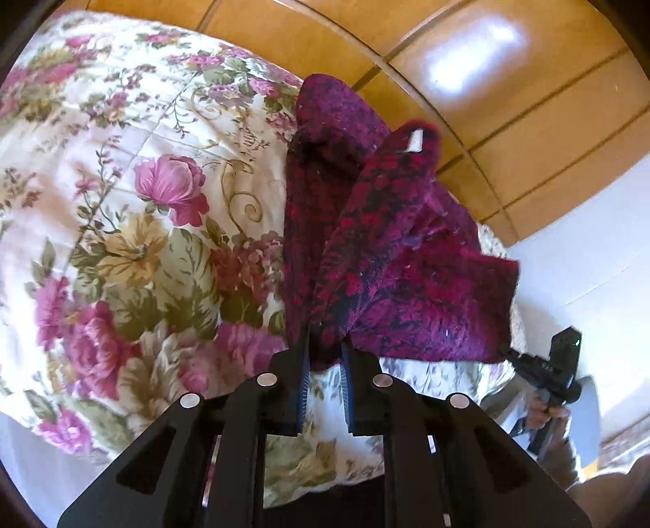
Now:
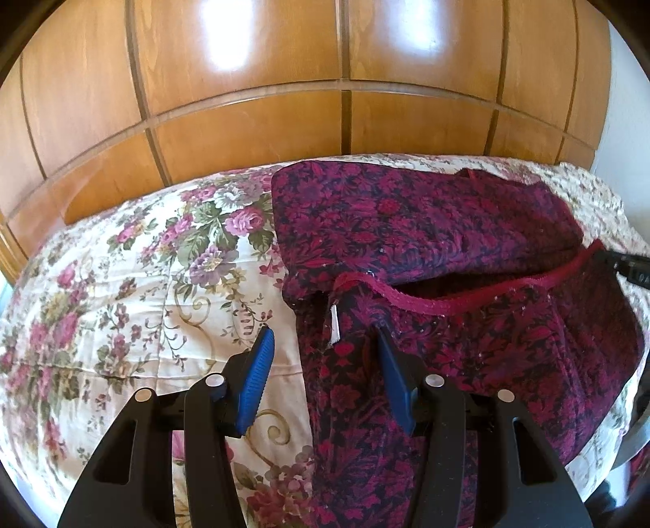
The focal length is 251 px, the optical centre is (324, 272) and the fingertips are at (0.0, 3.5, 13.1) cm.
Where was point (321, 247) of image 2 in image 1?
[340, 123]
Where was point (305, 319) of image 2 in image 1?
[297, 159]
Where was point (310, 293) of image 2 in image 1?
[322, 139]
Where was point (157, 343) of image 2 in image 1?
[163, 112]
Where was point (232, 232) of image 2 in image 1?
[253, 87]
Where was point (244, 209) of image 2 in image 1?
[267, 81]
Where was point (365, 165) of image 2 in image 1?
[373, 110]
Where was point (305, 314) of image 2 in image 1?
[298, 156]
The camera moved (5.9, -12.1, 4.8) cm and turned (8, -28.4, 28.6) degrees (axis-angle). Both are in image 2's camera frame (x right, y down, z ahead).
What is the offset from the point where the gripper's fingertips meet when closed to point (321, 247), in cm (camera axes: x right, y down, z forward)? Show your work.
Same point in image 1: (340, 123)
Lens distortion: too large to triangulate
Depth by eye ≈ 17.8 cm
Right of the camera = (x − centre x) × depth ÷ focal length = (321 − 324) × 17.8 ÷ 251 = -0.2 cm
Down from the camera = (y − centre y) × depth ÷ focal length = (247 − 272) × 17.8 ÷ 251 = -1.8 cm
Offset = (right, down, depth) − fingertips = (-0.2, -1.8, 17.8) − (0.0, 3.5, 13.1) = (-0.2, -5.3, 4.7) cm
Between the fingers? no
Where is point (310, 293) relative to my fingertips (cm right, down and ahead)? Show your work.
Same point in image 1: (322, 139)
Lens distortion: too large to triangulate
Depth by eye ≈ 17.0 cm
Right of the camera = (x − centre x) × depth ÷ focal length = (310 − 324) × 17.0 ÷ 251 = -0.9 cm
Down from the camera = (y − centre y) × depth ÷ focal length = (293 − 272) × 17.0 ÷ 251 = 1.4 cm
Offset = (right, down, depth) − fingertips = (-0.9, 1.4, 17.0) − (0.0, 3.5, 13.1) = (-0.9, -2.1, 3.9) cm
Between the fingers? no
